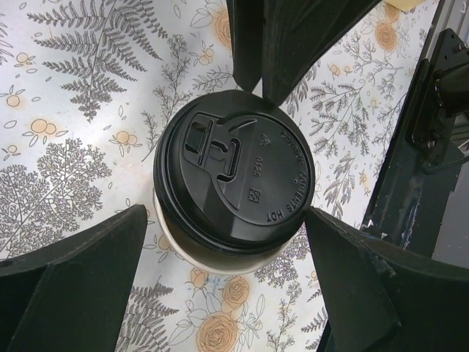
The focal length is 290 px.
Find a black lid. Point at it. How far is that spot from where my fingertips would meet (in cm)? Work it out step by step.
Where the fingertips would meet: at (226, 213), depth ~ 14.9 cm
Black lid: at (235, 165), depth ~ 13.4 cm
Forward = object depth - fingertip depth = 13.4 - 14.9 = -1.5 cm
Right of the fingertips ~ 0.5 cm
Down from the fingertips ~ -2.4 cm
Total distance = sqrt(forward**2 + right**2 + down**2) = sqrt((-1.5)**2 + 0.5**2 + (-2.4)**2) = 2.9 cm
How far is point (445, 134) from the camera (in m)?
0.392
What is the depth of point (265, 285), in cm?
27.9
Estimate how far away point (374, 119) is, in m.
0.352
